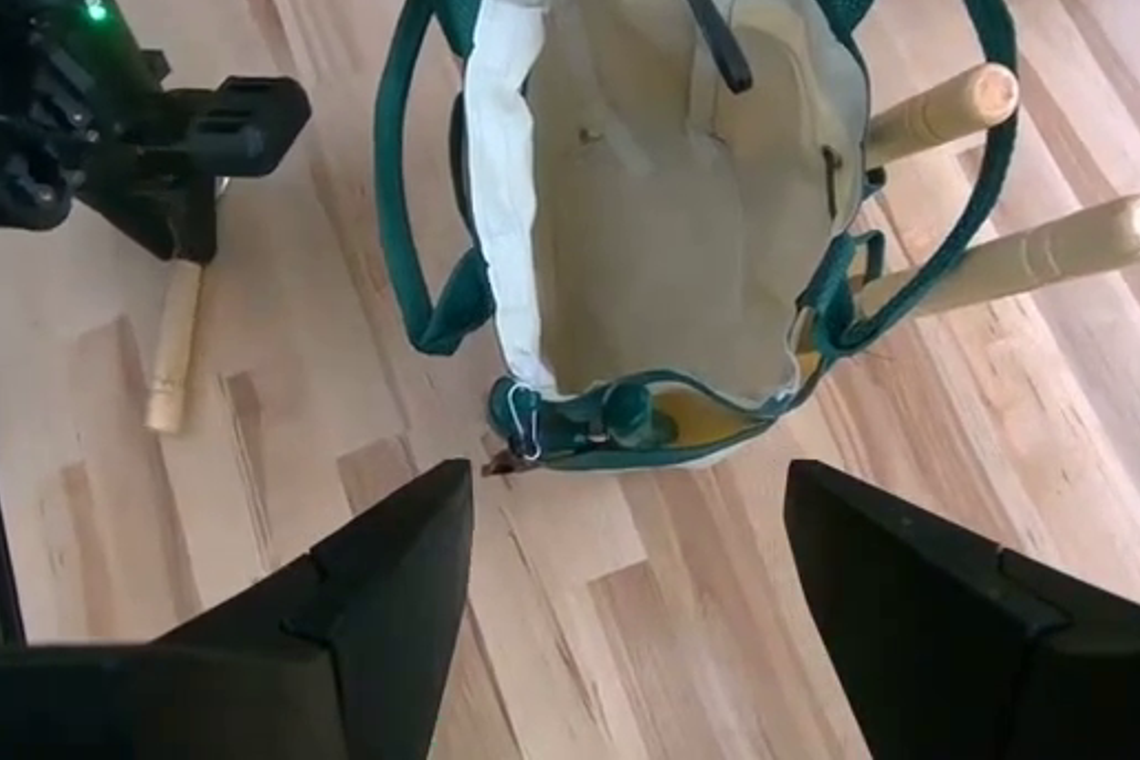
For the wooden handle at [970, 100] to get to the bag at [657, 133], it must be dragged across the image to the left.
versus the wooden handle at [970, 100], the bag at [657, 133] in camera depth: farther
